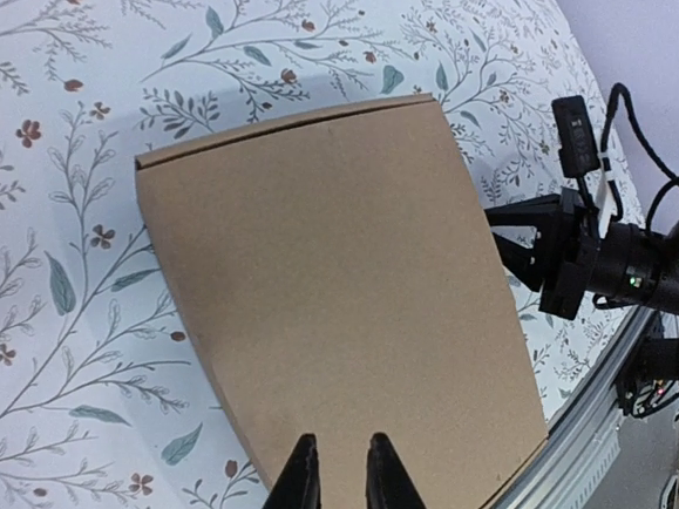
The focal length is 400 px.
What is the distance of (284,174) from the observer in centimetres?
17.9

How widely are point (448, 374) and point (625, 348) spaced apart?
41.0cm

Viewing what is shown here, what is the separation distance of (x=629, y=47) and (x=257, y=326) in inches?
27.99

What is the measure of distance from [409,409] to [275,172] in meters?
0.135

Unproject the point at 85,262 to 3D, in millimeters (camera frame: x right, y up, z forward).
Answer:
(-137, -5, 186)

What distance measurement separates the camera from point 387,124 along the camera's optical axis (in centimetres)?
21.1

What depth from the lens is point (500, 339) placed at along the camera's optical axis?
22.9 cm

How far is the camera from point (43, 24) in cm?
18.0

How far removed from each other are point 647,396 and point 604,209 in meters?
0.426

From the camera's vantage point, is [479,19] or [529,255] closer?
[529,255]

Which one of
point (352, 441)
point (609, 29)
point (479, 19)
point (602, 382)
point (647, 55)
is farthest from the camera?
point (609, 29)

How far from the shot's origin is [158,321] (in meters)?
0.202

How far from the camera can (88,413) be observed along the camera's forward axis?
0.176m

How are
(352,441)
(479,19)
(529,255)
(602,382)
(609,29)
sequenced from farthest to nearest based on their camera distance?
1. (609,29)
2. (602,382)
3. (479,19)
4. (529,255)
5. (352,441)

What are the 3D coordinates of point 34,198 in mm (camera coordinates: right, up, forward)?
(-168, 30, 175)

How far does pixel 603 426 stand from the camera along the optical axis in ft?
1.302

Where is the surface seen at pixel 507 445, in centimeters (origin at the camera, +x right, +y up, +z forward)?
(10.8, -12.4, 22.3)

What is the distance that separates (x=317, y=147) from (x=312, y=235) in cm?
4.4

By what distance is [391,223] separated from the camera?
203mm

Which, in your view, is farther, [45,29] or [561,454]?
[561,454]

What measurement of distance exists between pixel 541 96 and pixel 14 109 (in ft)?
1.652

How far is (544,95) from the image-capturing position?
414 millimetres

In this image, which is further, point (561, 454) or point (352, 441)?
point (561, 454)
